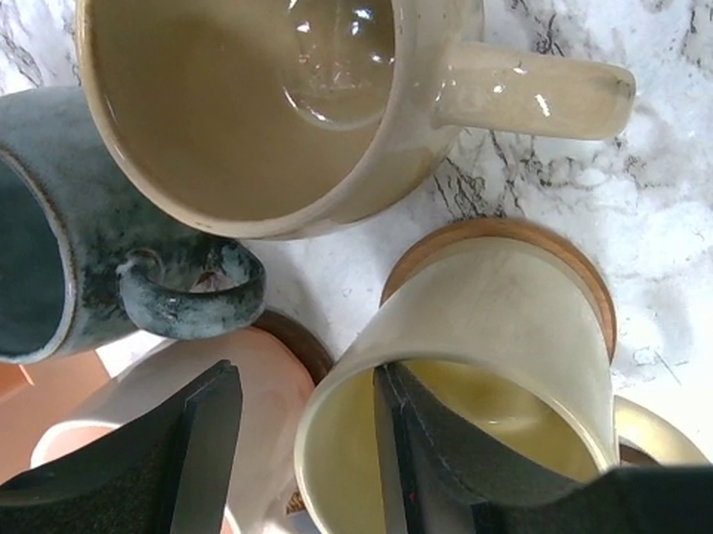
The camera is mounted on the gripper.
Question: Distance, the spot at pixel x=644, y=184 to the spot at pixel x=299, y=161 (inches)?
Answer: 4.6 inches.

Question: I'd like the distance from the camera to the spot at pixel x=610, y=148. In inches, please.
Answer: 7.8 inches.

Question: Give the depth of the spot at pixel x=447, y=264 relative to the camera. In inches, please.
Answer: 7.6 inches.

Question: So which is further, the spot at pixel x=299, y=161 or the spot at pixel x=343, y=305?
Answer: The spot at pixel x=343, y=305.

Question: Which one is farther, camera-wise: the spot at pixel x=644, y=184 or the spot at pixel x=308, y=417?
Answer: The spot at pixel x=644, y=184.

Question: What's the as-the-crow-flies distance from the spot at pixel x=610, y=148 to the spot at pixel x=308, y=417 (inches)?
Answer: 5.3 inches.

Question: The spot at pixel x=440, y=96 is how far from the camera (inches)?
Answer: 5.1 inches.

